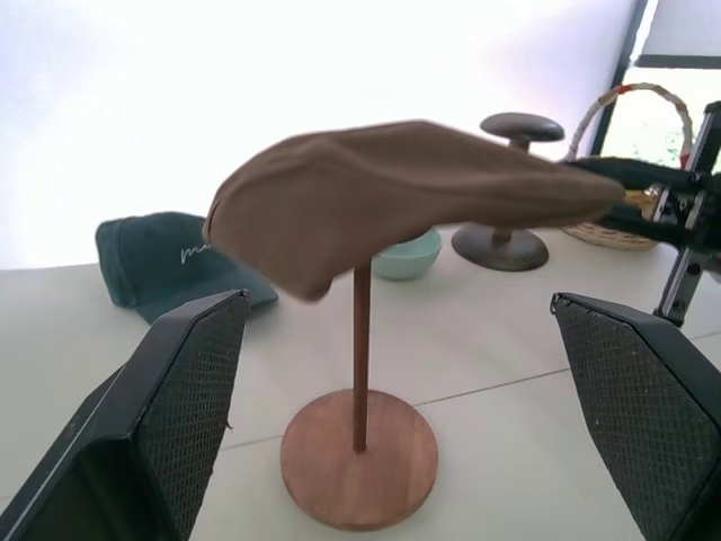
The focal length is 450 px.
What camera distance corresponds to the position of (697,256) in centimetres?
22.1

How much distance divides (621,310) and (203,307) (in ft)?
0.267

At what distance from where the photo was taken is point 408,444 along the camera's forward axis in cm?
39.4

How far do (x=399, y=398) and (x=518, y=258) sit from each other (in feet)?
1.157

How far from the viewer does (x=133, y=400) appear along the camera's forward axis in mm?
61

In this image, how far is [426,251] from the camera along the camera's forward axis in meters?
0.628

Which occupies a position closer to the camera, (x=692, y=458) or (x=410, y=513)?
(x=692, y=458)

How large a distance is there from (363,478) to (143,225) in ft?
1.327

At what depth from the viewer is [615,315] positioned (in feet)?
0.275

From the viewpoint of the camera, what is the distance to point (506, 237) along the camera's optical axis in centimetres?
72.2

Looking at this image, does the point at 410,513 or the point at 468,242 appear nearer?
the point at 410,513

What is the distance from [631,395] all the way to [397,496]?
0.316m

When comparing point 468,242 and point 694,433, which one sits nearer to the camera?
point 694,433

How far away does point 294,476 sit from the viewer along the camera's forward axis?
0.366 meters

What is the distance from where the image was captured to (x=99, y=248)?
54.5 centimetres

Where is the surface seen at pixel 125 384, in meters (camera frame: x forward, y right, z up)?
(0.065, -0.034, -0.016)

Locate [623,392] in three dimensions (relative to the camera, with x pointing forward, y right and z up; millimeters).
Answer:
(78, 47, -21)

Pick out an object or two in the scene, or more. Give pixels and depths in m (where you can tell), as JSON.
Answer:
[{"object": "hat stand", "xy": [361, 452], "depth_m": 0.387}, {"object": "pale green bowl", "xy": [407, 256]}, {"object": "dark blue baseball cap", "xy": [169, 258]}]
